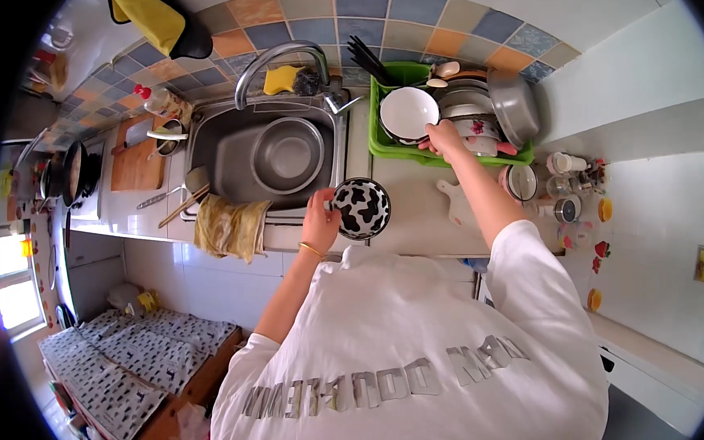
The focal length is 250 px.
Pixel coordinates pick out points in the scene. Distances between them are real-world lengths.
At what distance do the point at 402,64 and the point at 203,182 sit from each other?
2.210ft

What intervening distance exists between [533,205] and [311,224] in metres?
0.70

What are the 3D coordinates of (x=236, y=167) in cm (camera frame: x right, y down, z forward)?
(-44.1, -19.9, 86.4)

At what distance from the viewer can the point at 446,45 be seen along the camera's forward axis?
16.74 inches

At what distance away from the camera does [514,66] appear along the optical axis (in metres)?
0.42

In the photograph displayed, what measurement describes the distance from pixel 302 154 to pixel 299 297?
577 mm

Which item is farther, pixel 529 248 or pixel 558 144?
pixel 558 144

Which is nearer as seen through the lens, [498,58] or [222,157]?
[498,58]

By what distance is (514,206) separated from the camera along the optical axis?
347mm

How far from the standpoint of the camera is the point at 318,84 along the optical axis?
535 mm

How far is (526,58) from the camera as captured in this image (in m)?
0.38

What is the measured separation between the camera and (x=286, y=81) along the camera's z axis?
0.55 metres

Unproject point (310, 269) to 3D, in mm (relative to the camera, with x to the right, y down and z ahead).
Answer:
(-74, 85, 429)

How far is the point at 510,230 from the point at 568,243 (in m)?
0.49

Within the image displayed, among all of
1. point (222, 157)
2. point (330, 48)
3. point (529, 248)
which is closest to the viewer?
point (529, 248)

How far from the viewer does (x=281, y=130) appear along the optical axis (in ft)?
2.74

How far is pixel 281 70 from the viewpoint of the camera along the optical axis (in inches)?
21.20

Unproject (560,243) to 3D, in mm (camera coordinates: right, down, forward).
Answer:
(669, 74, 595)

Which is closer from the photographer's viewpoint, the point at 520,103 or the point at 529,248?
the point at 529,248

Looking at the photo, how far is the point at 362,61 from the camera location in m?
0.43

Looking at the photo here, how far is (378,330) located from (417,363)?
6.0cm

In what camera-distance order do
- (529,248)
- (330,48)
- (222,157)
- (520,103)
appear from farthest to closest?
(222,157), (330,48), (520,103), (529,248)

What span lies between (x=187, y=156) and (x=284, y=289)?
61.8 cm
